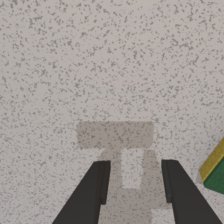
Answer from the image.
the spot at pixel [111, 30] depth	20 centimetres
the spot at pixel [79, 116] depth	25 centimetres
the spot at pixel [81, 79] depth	23 centimetres
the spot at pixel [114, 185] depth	28 centimetres
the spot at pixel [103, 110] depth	24 centimetres
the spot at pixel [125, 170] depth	27 centimetres
